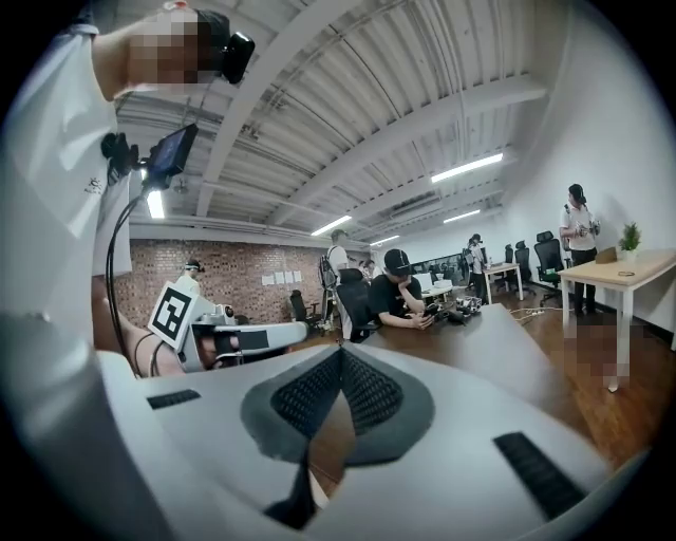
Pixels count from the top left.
Prompt: what depth is the surface at (256, 301) at
Report lengths in m. Leave out the unit.
Response: 3.33

Prompt: I'm wondering how far the surface at (294, 159) is from the surface at (256, 301). Report lengths in m. Leave out the unit.
Response: 2.98

Prompt: How do the surface at (294, 159) and the surface at (404, 281) compare, which is closer to the camera?
Response: surface at (404, 281)

Prompt: Is the surface at (451, 225) nearer to the point the photo was taken from than the surface at (358, 202)? Reply YES or NO.
Response: NO

Prompt: How far does the camera sit from the surface at (349, 188) in m? Leave out the unit.
Response: 3.15

Prompt: Let me know the depth of the surface at (368, 159). Report lengths in m. Leave out the unit.
Response: 1.93

